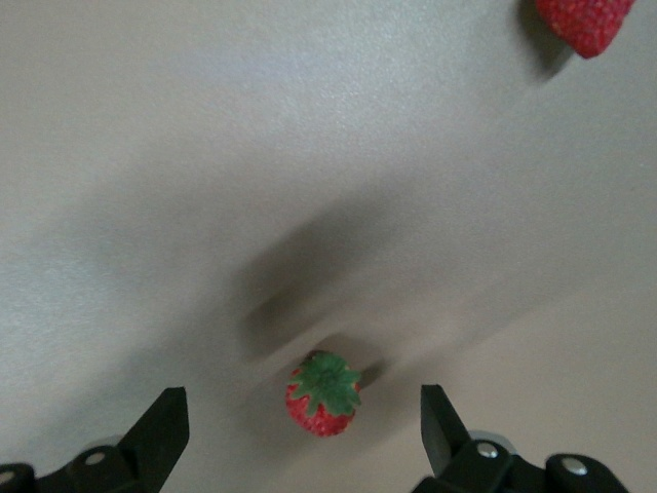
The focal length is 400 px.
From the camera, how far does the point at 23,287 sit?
0.522ft

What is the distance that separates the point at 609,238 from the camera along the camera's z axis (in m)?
0.169

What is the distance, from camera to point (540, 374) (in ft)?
0.604

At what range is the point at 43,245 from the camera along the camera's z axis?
156 millimetres

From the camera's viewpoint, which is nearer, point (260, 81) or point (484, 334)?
point (260, 81)

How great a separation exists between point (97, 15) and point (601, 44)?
0.172 m

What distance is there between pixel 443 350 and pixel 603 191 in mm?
95

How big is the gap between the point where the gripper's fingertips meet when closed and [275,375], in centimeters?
1.9

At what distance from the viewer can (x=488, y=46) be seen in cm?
14.7

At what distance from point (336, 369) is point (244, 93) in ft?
0.376

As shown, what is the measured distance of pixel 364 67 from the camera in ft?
0.481

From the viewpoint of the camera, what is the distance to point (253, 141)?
151mm

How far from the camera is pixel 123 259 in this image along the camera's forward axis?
0.159 metres

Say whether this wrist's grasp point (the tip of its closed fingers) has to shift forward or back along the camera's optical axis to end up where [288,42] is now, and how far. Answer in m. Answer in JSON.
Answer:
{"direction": "back", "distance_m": 0.021}

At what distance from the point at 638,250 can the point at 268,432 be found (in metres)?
0.184

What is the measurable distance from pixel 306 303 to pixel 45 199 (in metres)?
0.109

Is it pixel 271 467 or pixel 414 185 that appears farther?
pixel 271 467

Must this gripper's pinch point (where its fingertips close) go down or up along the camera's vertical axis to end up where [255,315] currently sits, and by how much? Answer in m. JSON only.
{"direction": "up", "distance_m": 0.031}

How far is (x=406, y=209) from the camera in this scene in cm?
16.1

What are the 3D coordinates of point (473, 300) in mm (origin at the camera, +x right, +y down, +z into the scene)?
(62, 23, 173)

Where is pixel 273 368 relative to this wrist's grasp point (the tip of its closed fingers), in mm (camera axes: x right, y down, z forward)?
(-15, -7, 12)

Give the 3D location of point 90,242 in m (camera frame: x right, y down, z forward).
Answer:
(-0.095, -0.002, 0.157)

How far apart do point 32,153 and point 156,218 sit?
50 mm

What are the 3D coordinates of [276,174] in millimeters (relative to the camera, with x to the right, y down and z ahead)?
(-21, -29, 154)
